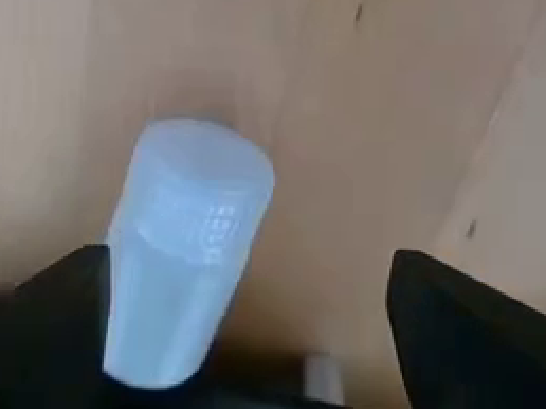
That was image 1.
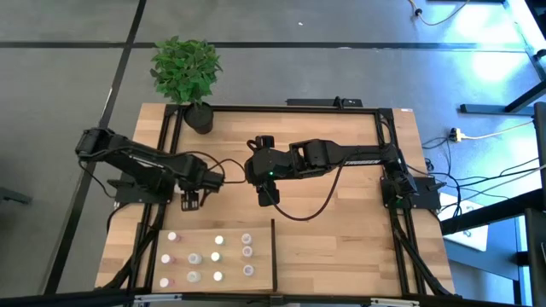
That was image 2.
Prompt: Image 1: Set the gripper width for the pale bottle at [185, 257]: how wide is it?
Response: I'd estimate 0.033 metres.

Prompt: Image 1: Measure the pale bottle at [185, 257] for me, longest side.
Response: Around 0.069 metres long.

